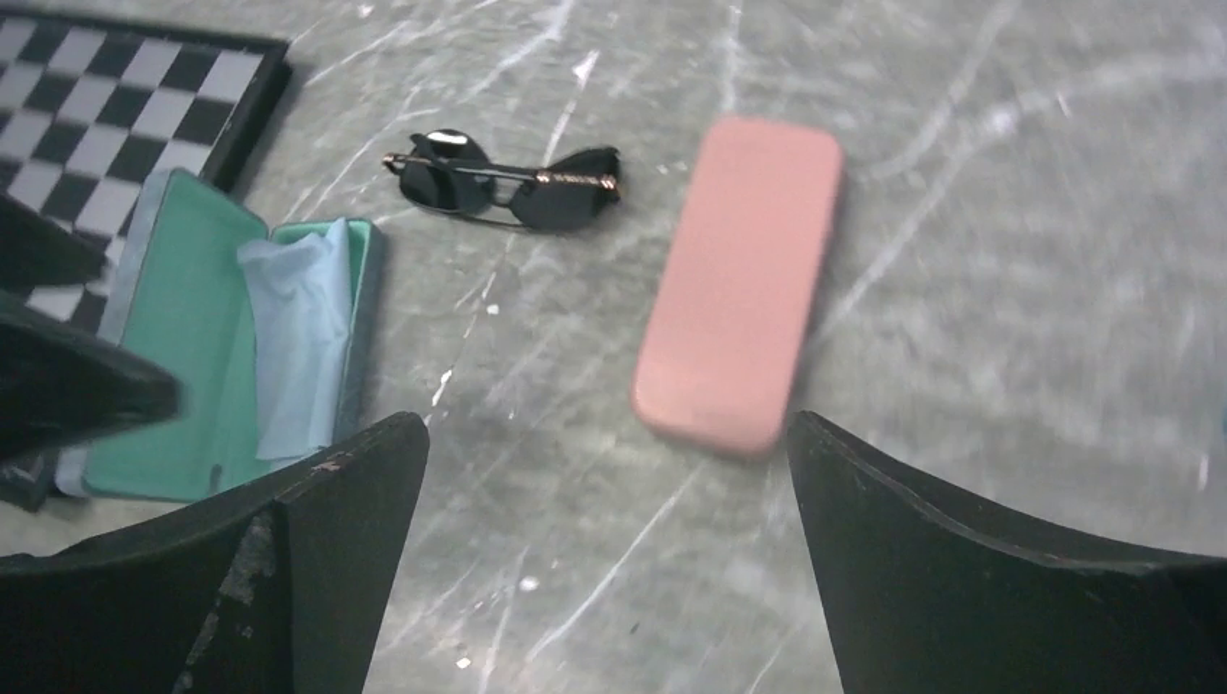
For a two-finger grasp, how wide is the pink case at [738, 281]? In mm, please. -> 68
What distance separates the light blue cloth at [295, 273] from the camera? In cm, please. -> 35.5
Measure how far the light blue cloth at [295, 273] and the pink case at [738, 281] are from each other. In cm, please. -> 24.9
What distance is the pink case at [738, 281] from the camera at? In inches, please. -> 11.3
